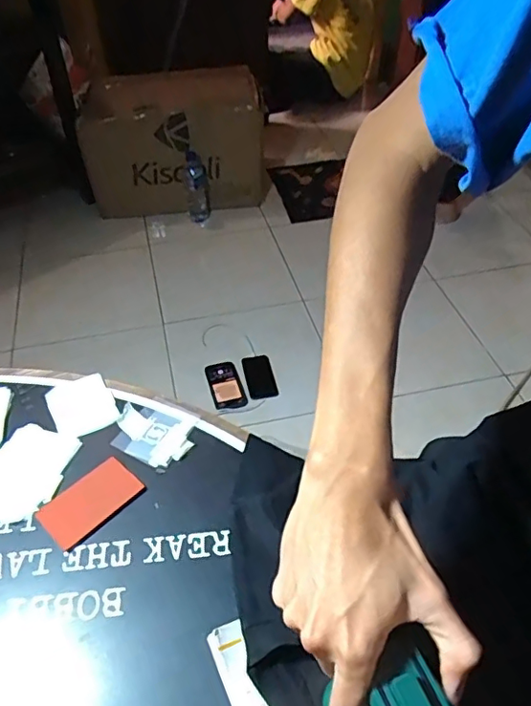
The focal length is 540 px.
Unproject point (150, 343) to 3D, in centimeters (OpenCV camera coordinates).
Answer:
(-31.4, -2.3, 147.3)

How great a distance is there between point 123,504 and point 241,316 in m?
1.04

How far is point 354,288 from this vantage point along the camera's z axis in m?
0.37

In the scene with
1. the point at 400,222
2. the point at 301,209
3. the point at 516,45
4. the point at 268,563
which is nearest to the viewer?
the point at 516,45

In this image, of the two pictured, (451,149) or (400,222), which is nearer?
(451,149)

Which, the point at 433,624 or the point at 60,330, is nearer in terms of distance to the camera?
the point at 433,624

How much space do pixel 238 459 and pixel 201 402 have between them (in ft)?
2.43

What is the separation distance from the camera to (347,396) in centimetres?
34.6

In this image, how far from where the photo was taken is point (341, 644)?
29.4cm

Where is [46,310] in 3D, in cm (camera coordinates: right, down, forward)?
(-62.1, -11.6, 153.0)

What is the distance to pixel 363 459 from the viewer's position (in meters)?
0.33

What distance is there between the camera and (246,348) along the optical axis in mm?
1386

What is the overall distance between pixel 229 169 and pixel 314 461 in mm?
1592

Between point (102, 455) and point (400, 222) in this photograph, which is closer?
point (400, 222)

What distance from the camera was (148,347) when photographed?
147.2 centimetres

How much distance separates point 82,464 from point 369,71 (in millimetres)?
2467

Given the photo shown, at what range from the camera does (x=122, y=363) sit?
57.33 inches

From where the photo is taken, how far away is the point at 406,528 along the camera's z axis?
1.063ft

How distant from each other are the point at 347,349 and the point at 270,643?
0.691 feet

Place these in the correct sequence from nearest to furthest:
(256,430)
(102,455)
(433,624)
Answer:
(433,624)
(102,455)
(256,430)

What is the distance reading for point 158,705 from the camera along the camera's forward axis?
1.189 feet

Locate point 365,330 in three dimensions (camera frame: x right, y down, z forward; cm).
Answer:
(6.5, -1.4, 35.9)

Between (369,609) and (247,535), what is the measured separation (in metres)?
0.17
